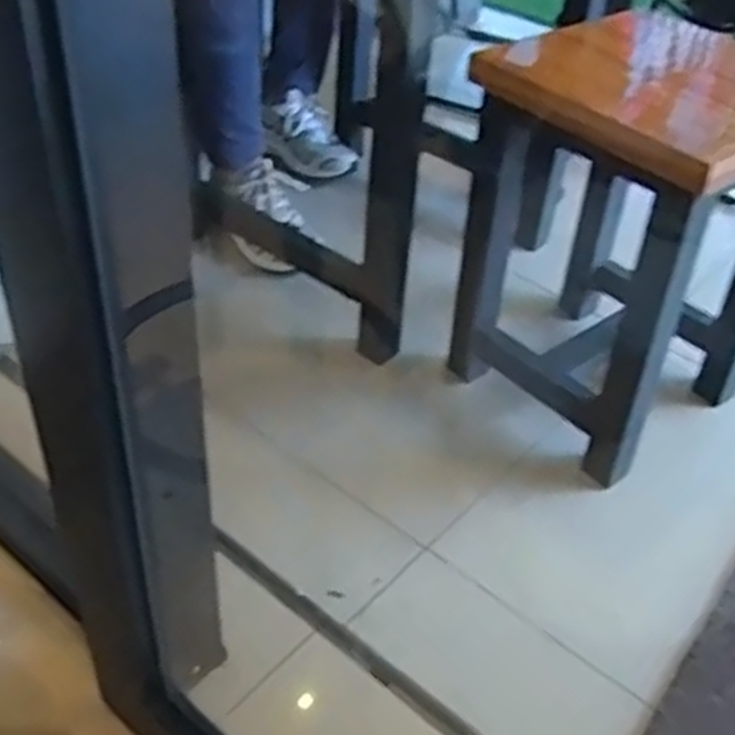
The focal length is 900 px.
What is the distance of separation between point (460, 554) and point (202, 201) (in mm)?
710

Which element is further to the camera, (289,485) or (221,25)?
(221,25)

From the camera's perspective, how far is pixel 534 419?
4.224 feet

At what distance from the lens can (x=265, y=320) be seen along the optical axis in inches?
53.85

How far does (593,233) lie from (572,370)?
0.799ft

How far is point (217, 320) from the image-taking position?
1.353 meters

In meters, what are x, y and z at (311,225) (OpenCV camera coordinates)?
(-0.097, -0.247, 1.551)

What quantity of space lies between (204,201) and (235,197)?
91 mm

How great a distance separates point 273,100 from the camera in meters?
1.762

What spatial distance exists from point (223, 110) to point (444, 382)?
1.925 feet

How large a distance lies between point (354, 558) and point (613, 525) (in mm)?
348

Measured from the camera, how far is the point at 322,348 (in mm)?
1375

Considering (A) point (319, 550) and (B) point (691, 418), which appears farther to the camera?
(B) point (691, 418)

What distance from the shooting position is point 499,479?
3.969 feet

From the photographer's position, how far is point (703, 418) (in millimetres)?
1344

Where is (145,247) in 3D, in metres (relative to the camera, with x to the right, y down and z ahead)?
(-0.249, -0.135, 1.006)

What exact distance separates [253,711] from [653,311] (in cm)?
62.0

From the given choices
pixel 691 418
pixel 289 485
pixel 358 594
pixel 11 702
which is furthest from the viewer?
pixel 691 418

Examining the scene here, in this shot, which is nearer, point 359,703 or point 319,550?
point 359,703

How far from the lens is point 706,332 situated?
1.350 m

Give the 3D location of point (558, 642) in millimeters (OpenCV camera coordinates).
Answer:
(218, 313, 1033)

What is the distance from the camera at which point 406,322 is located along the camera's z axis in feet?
4.466

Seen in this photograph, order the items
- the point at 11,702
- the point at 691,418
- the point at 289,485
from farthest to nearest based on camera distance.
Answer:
the point at 691,418 → the point at 289,485 → the point at 11,702
